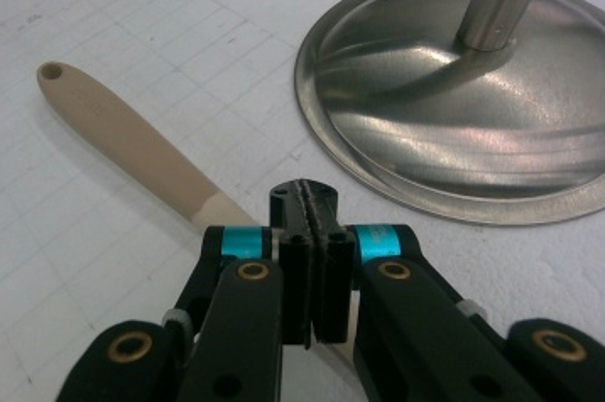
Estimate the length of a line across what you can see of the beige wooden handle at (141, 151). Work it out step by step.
Physical size ≈ 2.0 cm
Edges: (125, 172), (157, 133)
Apparent size = √((157 − 125)² + (172 − 133)²) = 50 px
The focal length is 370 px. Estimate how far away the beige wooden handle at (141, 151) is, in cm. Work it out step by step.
Depth = focal length × physical size / apparent size = 370 × 2.0 / 50 = 14.8 cm
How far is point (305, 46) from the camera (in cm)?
17.6
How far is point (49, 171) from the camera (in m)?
0.159
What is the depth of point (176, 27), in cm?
19.9
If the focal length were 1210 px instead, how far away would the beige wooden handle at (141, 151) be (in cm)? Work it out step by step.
Depth = focal length × physical size / apparent size = 1210 × 2.0 / 50 = 48.4 cm
